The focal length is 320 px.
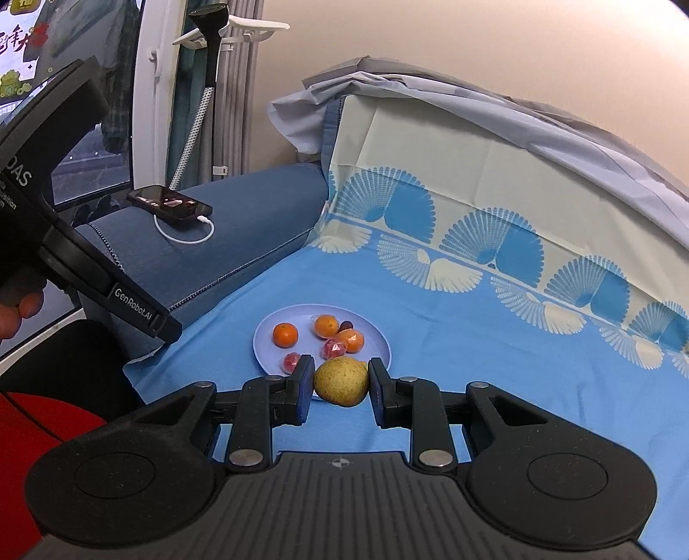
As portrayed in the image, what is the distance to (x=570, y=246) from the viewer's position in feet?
2.135

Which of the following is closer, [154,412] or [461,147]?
[154,412]

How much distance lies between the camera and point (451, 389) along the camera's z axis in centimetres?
43.9

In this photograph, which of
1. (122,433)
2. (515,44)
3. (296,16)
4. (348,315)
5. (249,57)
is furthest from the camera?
(249,57)

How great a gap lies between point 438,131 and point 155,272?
690 millimetres

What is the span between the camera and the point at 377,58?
0.727m

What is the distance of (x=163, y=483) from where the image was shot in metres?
0.044

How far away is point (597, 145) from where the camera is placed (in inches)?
21.52

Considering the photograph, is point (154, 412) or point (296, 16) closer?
point (154, 412)

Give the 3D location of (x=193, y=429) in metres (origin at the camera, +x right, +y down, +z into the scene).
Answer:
(-0.035, 0.033, 0.065)

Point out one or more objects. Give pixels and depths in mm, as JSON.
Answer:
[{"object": "small round yellow-green fruit", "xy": [341, 382], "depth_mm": 128}]

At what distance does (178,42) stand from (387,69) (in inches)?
26.42

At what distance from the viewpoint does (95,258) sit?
0.356ft

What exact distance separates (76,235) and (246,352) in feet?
1.183

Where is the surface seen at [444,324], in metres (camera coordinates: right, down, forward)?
(0.190, 0.065, 0.578)

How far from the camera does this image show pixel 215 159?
947mm

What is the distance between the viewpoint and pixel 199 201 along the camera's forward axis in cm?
48.0

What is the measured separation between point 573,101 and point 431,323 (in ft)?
2.494
